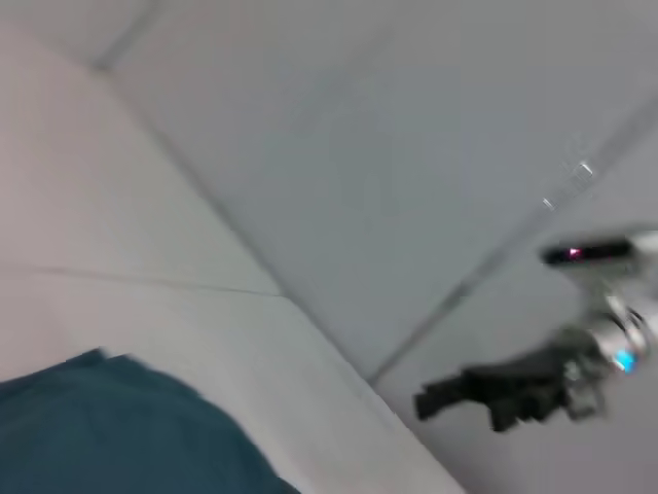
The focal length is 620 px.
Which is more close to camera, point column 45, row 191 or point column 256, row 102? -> point column 45, row 191
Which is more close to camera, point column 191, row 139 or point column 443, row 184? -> point column 443, row 184
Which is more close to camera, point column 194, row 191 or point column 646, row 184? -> point column 646, row 184
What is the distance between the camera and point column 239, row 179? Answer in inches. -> 41 inches
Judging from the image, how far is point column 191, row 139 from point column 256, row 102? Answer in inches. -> 5 inches
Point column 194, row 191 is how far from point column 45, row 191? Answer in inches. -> 16 inches
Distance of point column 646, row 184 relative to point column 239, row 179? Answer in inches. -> 24 inches
